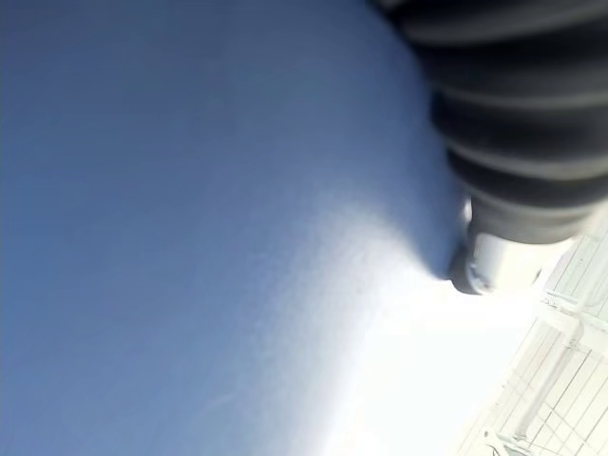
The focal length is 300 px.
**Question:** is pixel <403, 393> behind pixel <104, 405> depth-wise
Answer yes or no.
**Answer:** yes

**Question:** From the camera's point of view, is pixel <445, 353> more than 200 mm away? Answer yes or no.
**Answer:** no

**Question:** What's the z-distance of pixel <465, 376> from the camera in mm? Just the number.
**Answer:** 197

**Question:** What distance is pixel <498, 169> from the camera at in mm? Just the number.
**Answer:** 102

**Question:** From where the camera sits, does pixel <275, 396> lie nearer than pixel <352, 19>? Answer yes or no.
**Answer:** no

